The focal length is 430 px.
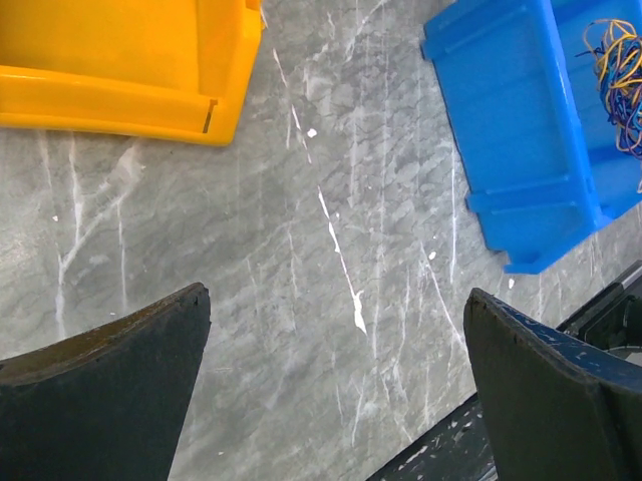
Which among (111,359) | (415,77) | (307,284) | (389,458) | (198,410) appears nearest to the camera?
(111,359)

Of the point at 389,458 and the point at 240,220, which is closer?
the point at 240,220

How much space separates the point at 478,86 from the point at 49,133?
293 millimetres

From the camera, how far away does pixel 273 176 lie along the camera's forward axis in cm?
29.4

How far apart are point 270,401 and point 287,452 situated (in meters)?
0.038

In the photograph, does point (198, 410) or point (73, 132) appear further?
point (198, 410)

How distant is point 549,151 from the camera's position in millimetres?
300

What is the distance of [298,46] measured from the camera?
0.307 meters

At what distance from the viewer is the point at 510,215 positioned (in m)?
0.352

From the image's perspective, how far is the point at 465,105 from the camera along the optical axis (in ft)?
1.166

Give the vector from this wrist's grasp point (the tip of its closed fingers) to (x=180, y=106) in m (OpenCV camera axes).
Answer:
(-0.076, -0.086, 0.076)

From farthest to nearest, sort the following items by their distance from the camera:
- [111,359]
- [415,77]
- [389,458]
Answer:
[415,77], [389,458], [111,359]

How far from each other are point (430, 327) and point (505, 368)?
0.850ft

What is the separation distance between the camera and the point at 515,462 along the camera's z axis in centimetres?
9.8

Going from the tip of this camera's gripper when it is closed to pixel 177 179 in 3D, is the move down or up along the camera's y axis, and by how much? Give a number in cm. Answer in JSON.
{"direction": "up", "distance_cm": 5.5}

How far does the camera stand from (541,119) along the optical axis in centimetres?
29.8

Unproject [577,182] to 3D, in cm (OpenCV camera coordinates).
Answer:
(17.8, -4.0, 28.7)

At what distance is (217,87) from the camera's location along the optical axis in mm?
238

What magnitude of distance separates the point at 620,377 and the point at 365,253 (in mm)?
259

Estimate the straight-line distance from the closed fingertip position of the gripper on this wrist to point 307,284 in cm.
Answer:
15.5

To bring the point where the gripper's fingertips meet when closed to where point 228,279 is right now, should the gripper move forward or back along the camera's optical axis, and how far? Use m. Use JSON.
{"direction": "forward", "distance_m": 0.128}

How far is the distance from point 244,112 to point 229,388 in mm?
176

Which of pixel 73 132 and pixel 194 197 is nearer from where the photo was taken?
pixel 73 132

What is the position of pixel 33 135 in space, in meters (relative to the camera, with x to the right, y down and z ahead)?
(-0.147, -0.054, 0.232)

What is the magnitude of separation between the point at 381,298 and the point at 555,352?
0.818 ft

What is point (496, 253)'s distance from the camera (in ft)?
1.306

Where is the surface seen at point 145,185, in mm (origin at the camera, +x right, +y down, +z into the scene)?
(-100, -31, 257)
